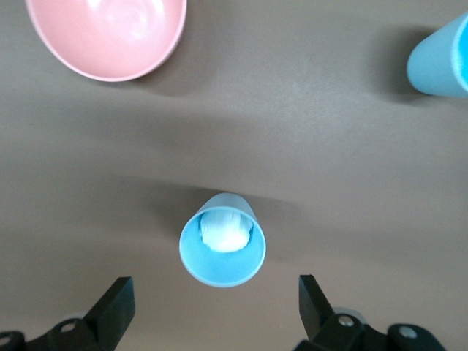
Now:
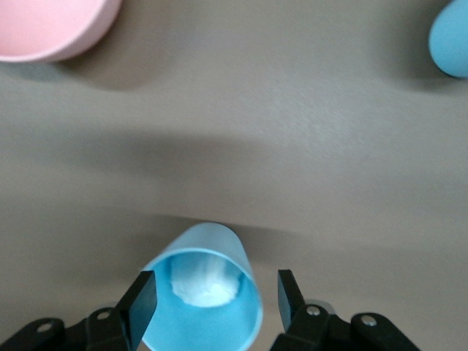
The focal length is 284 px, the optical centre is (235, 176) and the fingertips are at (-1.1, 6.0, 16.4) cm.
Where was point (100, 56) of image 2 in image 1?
[162, 72]
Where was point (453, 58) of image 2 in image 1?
[425, 79]
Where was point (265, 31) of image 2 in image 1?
[283, 53]
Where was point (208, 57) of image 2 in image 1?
[239, 71]
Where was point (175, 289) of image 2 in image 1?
[204, 239]
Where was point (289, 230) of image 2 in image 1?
[291, 202]
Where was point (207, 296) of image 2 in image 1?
[227, 244]
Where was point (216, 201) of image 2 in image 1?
[235, 176]
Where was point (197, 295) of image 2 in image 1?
[220, 243]
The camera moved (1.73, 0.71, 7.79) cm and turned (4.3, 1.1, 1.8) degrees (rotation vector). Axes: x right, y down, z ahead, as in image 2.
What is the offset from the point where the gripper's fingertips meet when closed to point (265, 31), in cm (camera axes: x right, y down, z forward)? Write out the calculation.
In image 1: (283, 53)
Lens distortion: small
With the camera's turn undone = (283, 53) rotated by (-4.3, -1.1, -1.8) degrees = (273, 77)
Parallax in y = 77 - 31 = 46 px
Pixels from centre = 77 - 176 = -99 px
Depth = (focal length × move down - pixels from centre × move ahead) / parallax = (284 × 0.71 - (-99) × 7.79) / 46 = (201.64 - (-771.21)) / 46 = 972.85 / 46 = 21.1 cm
Right of the camera ≈ 2.3 cm
Down from the camera ≈ -10.9 cm
From the fingertips = (right, down, depth) - fingertips = (2.3, -10.9, 21.1) - (-1.1, 6.0, 16.4) = (3.4, -16.9, 4.7) cm
Is that point where the fingertips would close? no
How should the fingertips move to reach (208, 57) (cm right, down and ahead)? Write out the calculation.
In image 1: (239, 71)
Lens distortion: small
With the camera's turn undone = (239, 71) rotated by (-4.3, -1.1, -1.8) degrees = (231, 95)
Parallax in y = 95 - 57 = 38 px
Pixels from centre = 95 - 176 = -81 px
Depth = (focal length × move down - pixels from centre × move ahead) / parallax = (284 × 0.71 - (-81) × 7.79) / 38 = (201.64 - (-630.99)) / 38 = 832.63 / 38 = 21.9 cm
Right of the camera = (x - centre x) × depth / focal length = (208 - 235) × 21.9 / 284 = -2.1 cm
Down from the camera = (y - centre y) × depth / focal length = (57 - 176) × 21.9 / 284 = -9.2 cm
From the fingertips = (right, down, depth) - fingertips = (-2.1, -9.2, 21.9) - (-1.1, 6.0, 16.4) = (-1.0, -15.2, 5.5) cm
Is that point where the fingertips would close? no
